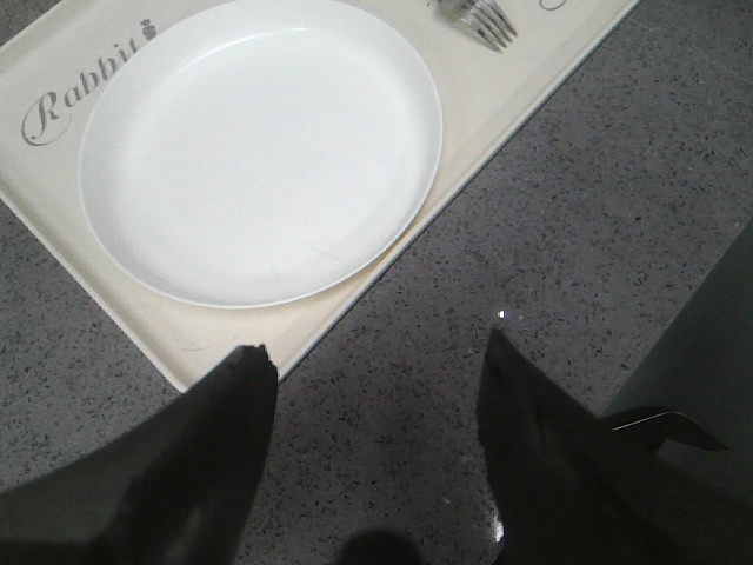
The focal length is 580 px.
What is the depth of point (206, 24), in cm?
32.7
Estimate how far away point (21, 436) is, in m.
0.263
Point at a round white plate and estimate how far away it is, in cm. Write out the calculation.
Position in the image: (260, 152)
Edge pixels: (80, 153), (439, 153)
Size in the image = 439 - 80 = 359 px
True size ≈ 18.1 cm
Depth = focal length * true size / size in the image = 580 * 18.1 / 359 = 29.2 cm
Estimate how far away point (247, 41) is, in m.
0.334
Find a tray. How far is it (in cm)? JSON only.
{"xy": [59, 64], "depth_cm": 34.8}
